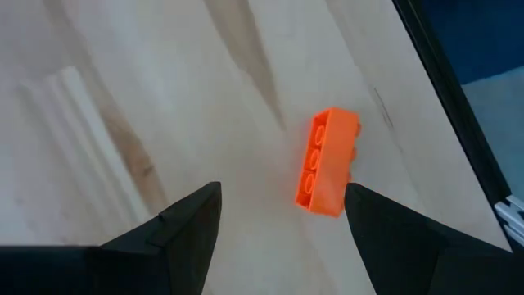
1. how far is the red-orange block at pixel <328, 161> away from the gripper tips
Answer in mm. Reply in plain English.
The gap between the jaw tips and the red-orange block at pixel <328, 161> is about 53 mm.
